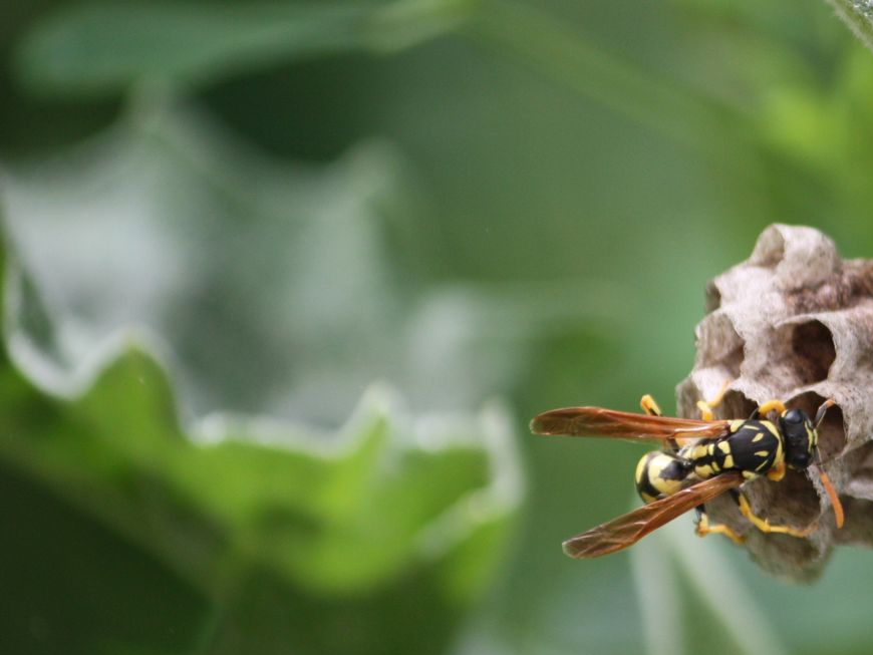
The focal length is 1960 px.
Query: how wide the wasp at column 695, row 465 is in centimetres? Reply in plain English.
Result: Somewhere near 1.0 cm.
Query: How far away from the viewer does the wasp at column 695, row 465 sit in centimetres? Reply in plain English.
Result: It's about 14.7 cm away.
Query: What would a ruler say the wasp at column 695, row 465 is, lengthwise in centimetres? Reply in plain English.
Result: Probably 2.1 cm.
